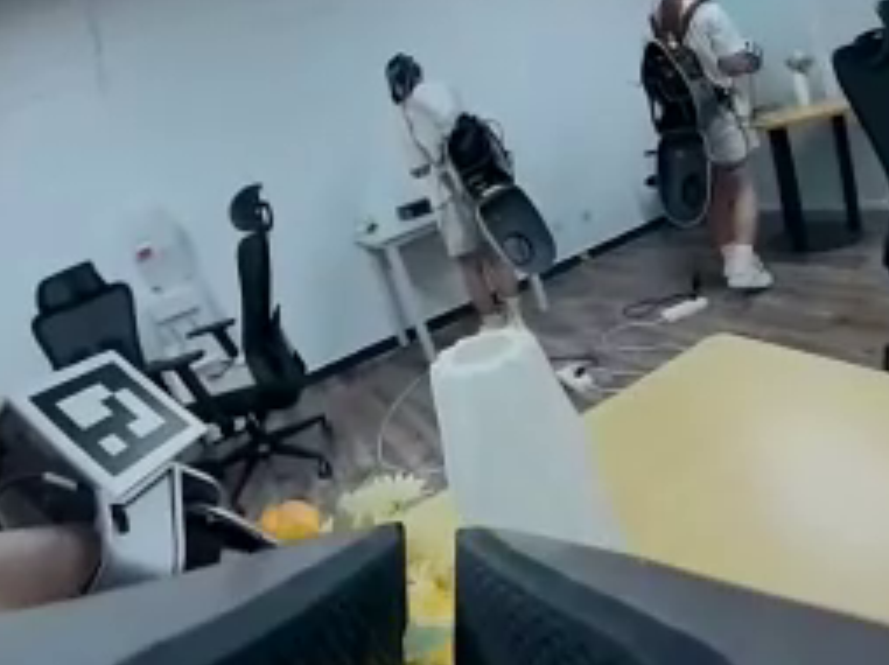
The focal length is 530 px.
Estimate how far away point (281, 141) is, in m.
3.075
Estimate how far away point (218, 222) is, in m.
2.979
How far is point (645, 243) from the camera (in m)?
3.796
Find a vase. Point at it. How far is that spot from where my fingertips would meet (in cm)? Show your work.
Where the fingertips would meet: pixel (390, 505), depth ≈ 10.7 cm
Vase: pixel (505, 435), depth ≈ 19.3 cm
Forward = object depth - fingertip depth = 19.3 - 10.7 = 8.6 cm
Right of the fingertips ≈ 3.8 cm
Down from the fingertips ≈ 1.5 cm
Distance = sqrt(forward^2 + right^2 + down^2) = sqrt(8.6^2 + 3.8^2 + 1.5^2) = 9.5 cm
